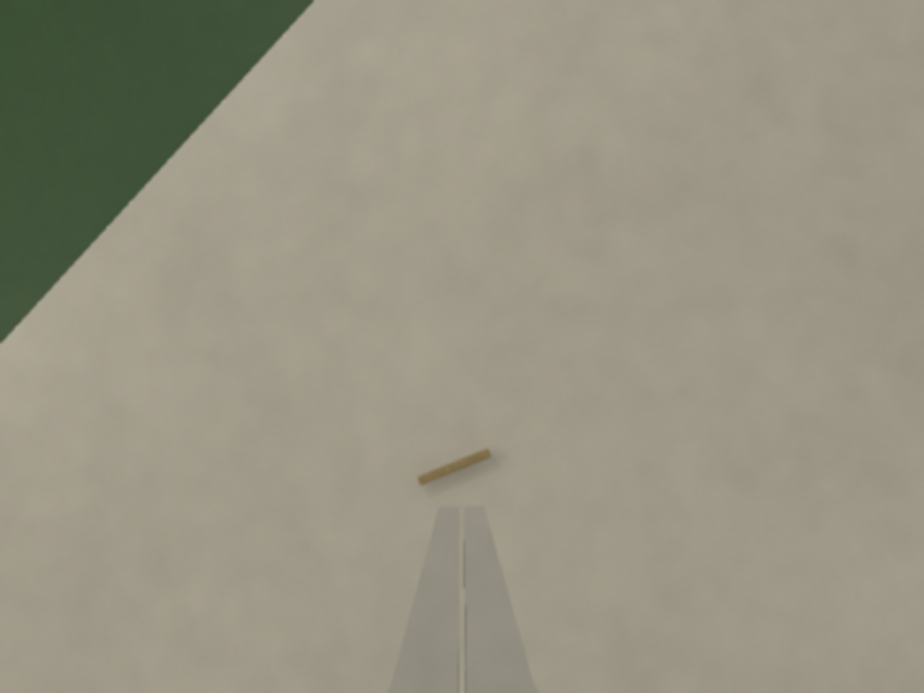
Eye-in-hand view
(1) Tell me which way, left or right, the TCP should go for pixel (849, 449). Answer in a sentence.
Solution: With respect to the fingers, pixel (849, 449) is located on the right.
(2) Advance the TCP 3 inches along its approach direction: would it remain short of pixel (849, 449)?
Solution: Yes.
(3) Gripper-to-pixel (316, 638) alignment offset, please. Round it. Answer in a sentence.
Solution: Lining up the fingers on pixel (316, 638) means moving them 3 inches left and 8 inches down.
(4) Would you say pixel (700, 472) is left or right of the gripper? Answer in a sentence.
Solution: To bring the tool in line with pixel (700, 472), nudge it right.
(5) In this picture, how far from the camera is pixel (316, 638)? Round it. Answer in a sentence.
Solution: The distance between the lens and pixel (316, 638) is 12 inches.
